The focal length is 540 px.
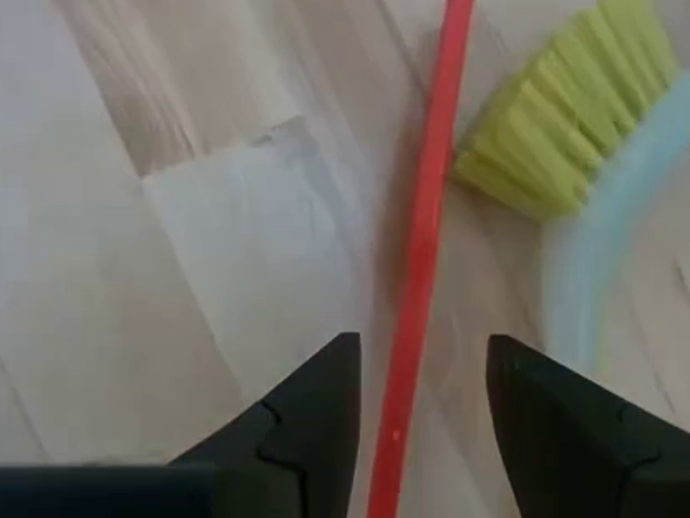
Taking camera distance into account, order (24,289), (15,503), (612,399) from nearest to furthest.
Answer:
(15,503)
(612,399)
(24,289)

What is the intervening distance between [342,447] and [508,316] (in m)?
0.083

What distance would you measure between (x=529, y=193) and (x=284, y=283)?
6.7 cm

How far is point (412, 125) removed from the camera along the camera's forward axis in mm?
151

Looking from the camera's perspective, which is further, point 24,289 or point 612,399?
point 24,289

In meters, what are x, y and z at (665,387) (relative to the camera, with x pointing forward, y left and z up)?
(0.156, -0.097, -0.039)

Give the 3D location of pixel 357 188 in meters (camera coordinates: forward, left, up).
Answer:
(0.147, -0.004, 0.019)

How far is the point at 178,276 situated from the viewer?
138 millimetres

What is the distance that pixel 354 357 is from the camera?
0.095 metres

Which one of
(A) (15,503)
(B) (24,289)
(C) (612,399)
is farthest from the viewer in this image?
(B) (24,289)

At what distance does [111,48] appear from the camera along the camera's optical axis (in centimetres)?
13.9

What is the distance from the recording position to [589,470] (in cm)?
6.4

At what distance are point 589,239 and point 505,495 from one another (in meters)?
0.073

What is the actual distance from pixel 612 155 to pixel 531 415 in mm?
84

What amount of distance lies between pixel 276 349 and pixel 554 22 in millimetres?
126

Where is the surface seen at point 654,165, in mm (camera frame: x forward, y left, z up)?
(138, -82, 25)

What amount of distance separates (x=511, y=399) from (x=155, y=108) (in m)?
0.110

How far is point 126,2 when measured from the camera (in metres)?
0.140

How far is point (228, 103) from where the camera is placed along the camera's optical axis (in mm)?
143

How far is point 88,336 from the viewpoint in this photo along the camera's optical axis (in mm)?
134

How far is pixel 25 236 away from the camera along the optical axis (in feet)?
0.438

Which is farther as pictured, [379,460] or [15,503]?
[379,460]

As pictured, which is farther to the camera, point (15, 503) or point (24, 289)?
point (24, 289)
